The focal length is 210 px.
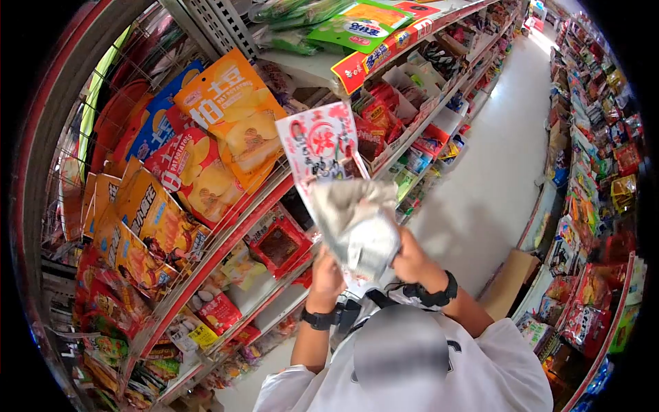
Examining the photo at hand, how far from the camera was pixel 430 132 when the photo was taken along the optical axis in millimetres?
950

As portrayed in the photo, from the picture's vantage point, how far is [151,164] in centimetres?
28.8

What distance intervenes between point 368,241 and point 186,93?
14.98 inches

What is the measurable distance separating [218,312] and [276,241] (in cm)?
33.6

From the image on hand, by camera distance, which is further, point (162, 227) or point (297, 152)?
point (162, 227)

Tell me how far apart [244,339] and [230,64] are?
43.90 inches

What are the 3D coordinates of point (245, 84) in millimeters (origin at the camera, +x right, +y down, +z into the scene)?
(-151, -224, 305)

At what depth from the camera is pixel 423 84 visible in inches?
25.80

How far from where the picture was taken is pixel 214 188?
0.31 metres

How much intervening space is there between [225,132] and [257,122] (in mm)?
58

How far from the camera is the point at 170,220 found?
30.6 centimetres

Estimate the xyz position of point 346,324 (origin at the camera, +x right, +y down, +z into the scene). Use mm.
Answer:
(38, 275, 463)

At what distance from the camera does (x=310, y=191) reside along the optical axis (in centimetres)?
27.8

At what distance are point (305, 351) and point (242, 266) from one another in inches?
14.84

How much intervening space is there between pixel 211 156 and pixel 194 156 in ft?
0.10

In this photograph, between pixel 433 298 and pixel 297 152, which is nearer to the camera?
pixel 297 152

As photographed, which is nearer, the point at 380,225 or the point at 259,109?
the point at 380,225

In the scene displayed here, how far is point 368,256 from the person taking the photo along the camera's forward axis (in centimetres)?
24.8

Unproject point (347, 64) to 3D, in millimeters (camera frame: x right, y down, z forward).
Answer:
(24, -212, 251)

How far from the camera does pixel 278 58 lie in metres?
0.34

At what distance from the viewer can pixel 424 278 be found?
288 millimetres
